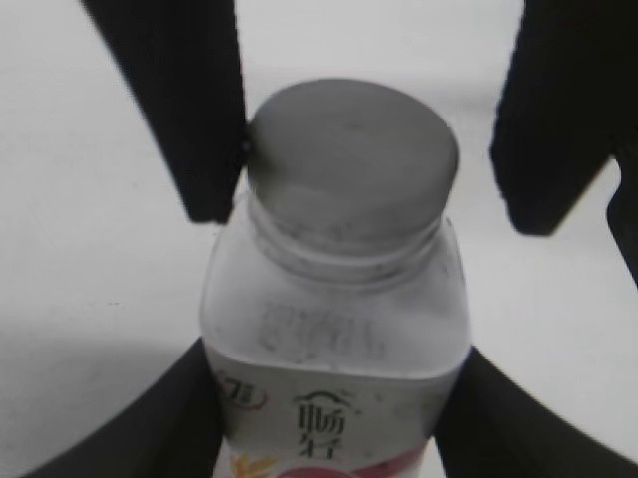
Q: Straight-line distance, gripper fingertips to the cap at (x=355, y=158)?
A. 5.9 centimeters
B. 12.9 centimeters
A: A
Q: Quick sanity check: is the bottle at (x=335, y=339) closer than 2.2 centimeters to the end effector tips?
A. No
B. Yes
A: A
